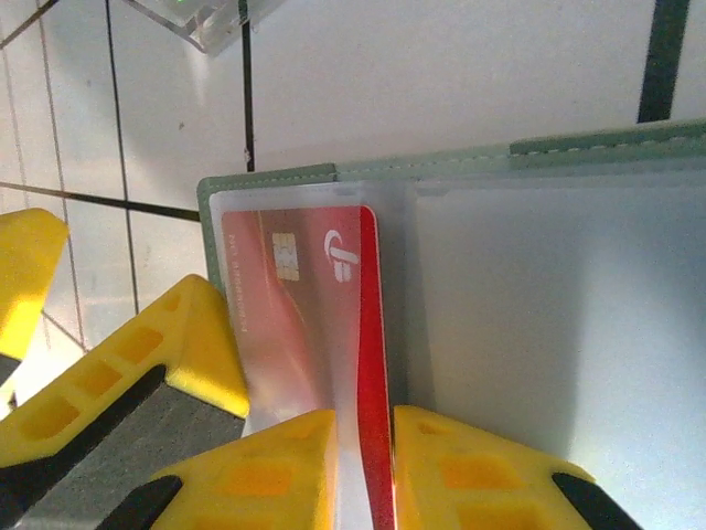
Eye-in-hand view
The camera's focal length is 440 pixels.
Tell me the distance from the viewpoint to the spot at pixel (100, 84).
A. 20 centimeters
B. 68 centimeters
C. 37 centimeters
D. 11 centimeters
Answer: A.
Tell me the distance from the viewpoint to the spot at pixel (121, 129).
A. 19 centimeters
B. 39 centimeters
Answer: A.
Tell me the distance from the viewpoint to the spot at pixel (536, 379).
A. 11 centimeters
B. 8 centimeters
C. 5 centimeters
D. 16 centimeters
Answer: B.
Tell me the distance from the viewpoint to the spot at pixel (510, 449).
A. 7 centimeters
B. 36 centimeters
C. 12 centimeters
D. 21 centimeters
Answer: A.
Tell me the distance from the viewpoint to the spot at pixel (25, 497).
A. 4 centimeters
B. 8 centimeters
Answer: B.
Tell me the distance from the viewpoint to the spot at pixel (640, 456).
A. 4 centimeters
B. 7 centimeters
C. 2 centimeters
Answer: B.
